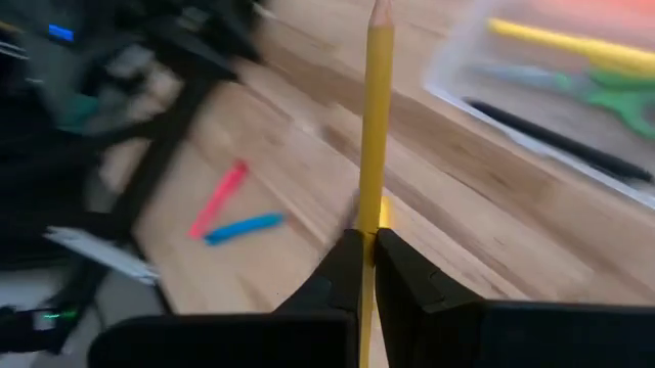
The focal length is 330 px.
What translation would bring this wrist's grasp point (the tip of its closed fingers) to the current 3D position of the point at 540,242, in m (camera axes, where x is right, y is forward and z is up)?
(0.148, 0.142, -0.027)

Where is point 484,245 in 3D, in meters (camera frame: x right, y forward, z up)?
(0.125, 0.271, -0.051)

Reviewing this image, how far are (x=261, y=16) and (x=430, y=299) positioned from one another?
52.0 cm

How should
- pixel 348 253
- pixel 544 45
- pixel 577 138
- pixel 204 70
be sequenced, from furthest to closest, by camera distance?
1. pixel 204 70
2. pixel 544 45
3. pixel 577 138
4. pixel 348 253

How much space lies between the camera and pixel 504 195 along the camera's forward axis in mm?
271

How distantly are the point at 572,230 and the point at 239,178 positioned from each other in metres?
0.365

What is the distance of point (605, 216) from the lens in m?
0.233

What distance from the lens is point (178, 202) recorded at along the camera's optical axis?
0.507 meters

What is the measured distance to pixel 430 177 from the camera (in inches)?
12.11

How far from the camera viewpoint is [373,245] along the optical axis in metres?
0.093

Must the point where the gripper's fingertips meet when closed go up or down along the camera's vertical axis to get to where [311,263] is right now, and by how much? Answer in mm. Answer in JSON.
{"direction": "down", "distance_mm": 67}

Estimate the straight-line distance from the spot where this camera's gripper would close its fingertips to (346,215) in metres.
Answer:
0.238

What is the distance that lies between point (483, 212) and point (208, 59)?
275 mm

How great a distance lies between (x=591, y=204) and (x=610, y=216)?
0.043ft

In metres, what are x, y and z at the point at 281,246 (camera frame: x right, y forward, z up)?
(-0.059, 0.384, -0.073)

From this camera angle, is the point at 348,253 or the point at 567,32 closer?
the point at 348,253

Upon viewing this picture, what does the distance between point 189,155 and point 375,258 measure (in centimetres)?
48.8

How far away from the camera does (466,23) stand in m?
0.319

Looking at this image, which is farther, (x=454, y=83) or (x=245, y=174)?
(x=245, y=174)

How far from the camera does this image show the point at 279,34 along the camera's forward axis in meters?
0.461

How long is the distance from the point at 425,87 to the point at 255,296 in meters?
0.299

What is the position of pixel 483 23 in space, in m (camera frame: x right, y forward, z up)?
(0.142, 0.309, 0.151)

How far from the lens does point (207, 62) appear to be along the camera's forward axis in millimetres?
298

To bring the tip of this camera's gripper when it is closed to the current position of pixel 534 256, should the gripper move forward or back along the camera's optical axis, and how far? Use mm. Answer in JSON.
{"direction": "forward", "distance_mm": 142}

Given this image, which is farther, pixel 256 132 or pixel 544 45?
pixel 256 132

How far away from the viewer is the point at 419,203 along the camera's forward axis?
30.8 cm

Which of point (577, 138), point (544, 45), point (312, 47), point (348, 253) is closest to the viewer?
point (348, 253)
